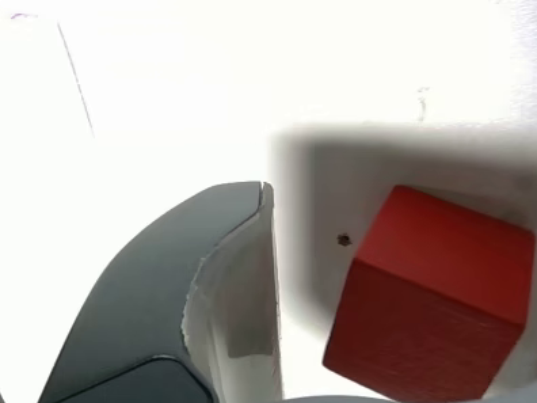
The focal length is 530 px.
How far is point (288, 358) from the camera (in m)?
0.214
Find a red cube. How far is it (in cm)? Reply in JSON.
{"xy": [431, 310], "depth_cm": 12.2}
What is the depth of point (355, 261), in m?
0.126
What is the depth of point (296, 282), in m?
0.191
